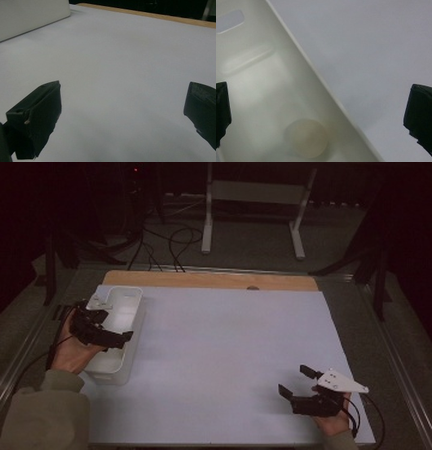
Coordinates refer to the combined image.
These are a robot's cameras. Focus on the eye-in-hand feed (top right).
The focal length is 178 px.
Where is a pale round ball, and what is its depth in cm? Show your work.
Location: (305, 138)
Opposite edges: (296, 121), (319, 155)
Size in the image = √((319 - 296)² + (155 - 121)²) = 41 px
Actual size ≈ 4.7 cm
Distance = focal length × actual size / size in the image = 178 × 4.7 / 41 = 20.4 cm
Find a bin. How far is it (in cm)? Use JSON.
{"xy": [250, 79], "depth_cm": 25.1}
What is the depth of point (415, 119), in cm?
7.9
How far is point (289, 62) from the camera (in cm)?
23.5
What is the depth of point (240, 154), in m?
0.204
